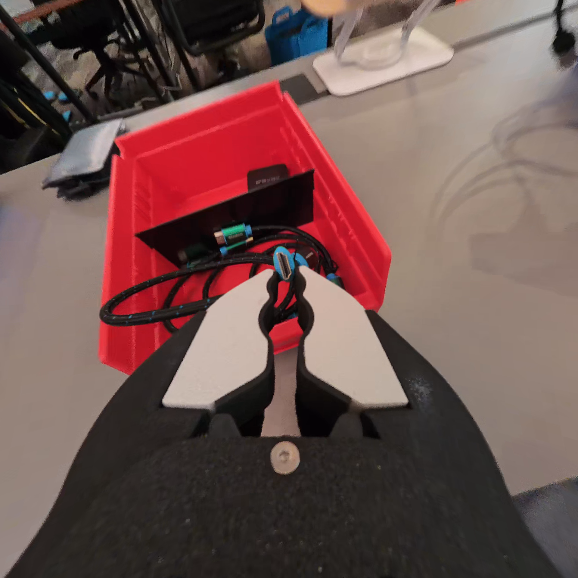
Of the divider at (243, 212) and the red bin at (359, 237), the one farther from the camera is the divider.
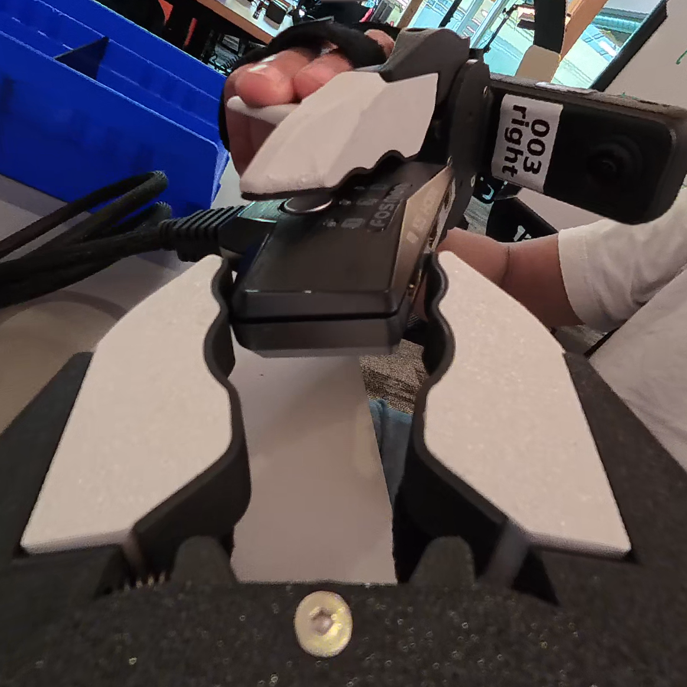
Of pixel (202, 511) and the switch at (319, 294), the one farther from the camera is the switch at (319, 294).
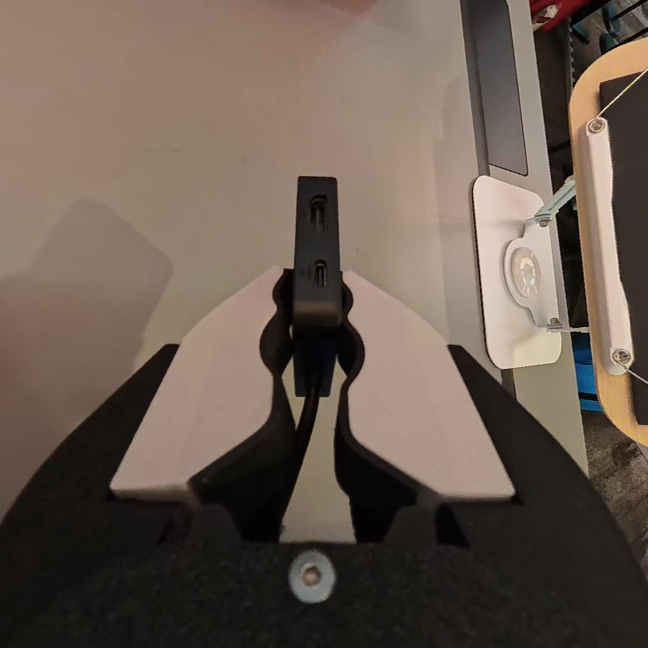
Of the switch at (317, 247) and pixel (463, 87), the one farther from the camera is pixel (463, 87).
